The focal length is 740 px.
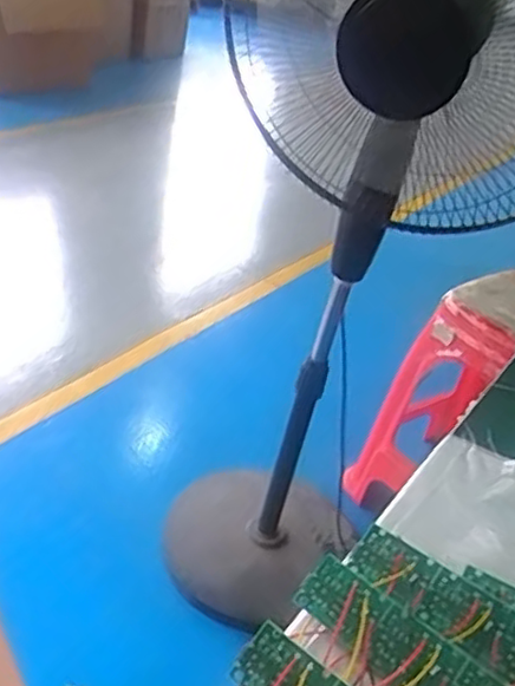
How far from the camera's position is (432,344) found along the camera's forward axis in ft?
4.283

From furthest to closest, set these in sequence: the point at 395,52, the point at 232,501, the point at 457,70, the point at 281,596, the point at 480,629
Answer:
the point at 232,501
the point at 281,596
the point at 395,52
the point at 457,70
the point at 480,629

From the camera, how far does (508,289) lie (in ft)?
4.412

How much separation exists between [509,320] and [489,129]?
39.8 centimetres

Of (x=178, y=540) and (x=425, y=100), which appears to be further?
(x=178, y=540)

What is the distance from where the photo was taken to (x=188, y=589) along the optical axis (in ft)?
4.106

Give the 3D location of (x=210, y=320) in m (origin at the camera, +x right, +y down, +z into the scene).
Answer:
(-0.128, -0.057, 2.010)

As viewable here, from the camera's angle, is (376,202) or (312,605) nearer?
(312,605)

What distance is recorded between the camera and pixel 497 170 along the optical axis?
86.3 cm

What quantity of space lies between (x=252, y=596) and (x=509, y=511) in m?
0.894

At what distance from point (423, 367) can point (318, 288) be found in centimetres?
65.5

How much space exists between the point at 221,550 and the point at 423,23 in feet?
2.983

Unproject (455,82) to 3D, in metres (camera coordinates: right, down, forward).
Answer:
(0.179, -0.236, 0.695)

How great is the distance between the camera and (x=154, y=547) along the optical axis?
4.529 feet

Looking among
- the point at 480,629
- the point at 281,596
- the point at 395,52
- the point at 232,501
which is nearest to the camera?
the point at 480,629

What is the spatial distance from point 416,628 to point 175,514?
1177mm

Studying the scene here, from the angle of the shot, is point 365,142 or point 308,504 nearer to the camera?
point 365,142

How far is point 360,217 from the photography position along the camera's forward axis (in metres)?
0.858

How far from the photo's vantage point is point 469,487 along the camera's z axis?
1.341 feet

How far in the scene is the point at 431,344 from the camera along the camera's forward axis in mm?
1306

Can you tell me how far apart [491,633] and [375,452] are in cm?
111.2

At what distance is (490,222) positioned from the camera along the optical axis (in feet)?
2.568

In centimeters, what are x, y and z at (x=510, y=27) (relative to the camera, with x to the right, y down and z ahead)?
(27.4, -34.1, 83.8)
